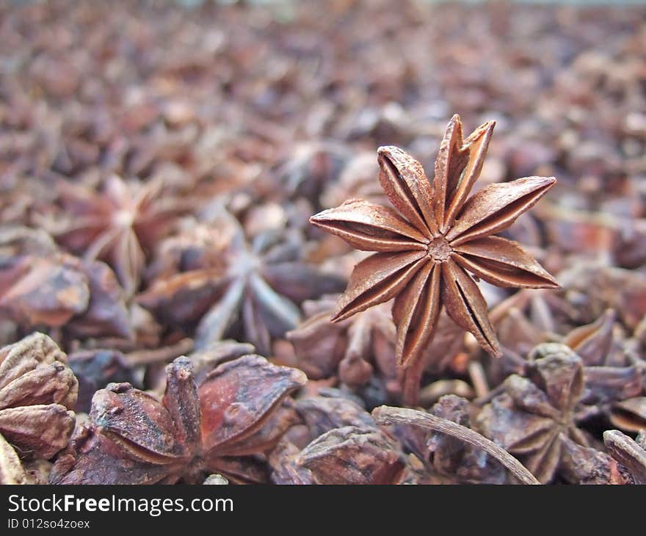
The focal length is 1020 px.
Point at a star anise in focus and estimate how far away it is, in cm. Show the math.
Location: (436, 241)
Edges: (339, 320), (493, 124)
Apparent size = √((493 - 339)² + (320 - 124)²) = 249 px
True size ≈ 2.7 cm
Distance from the camera = focal length · true size / apparent size = 1020 · 2.7 / 249 = 11.1 cm
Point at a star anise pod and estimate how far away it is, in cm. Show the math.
Location: (183, 426)
Edges: (56, 465), (305, 382)
Apparent size = √((305 - 56)² + (465 - 382)²) = 262 px
True size ≈ 2.9 cm
Distance from the camera = focal length · true size / apparent size = 1020 · 2.9 / 262 = 11.3 cm
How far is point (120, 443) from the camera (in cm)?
10.5
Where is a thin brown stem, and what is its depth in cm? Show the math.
Location: (454, 432)
Edges: (379, 406), (539, 482)
Apparent size = √((539 - 379)² + (482 - 406)²) = 177 px
True size ≈ 1.9 cm
Distance from the camera = focal length · true size / apparent size = 1020 · 1.9 / 177 = 10.9 cm
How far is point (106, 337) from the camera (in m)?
0.136
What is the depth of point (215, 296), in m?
0.144
